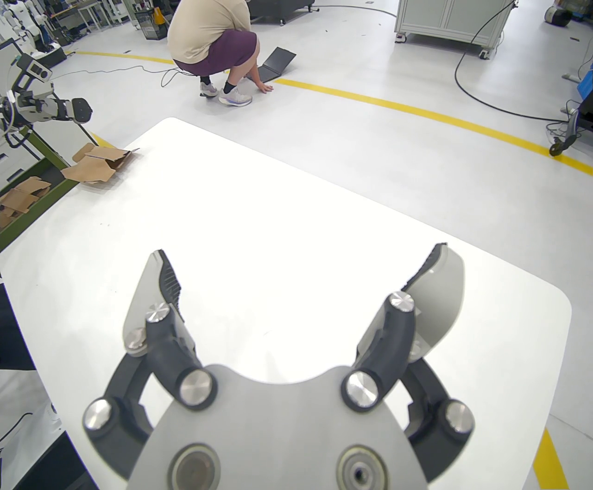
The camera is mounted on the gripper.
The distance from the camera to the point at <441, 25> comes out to 190.3 centimetres.
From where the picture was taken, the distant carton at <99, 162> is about 54.6 centimetres away.
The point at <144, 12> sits 275.9 centimetres from the camera.
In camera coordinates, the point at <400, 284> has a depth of 32.9 centimetres.
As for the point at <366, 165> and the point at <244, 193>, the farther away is the point at <366, 165>.
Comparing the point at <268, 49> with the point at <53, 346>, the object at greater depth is the point at <268, 49>.
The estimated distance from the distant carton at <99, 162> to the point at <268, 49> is 278.5 centimetres.
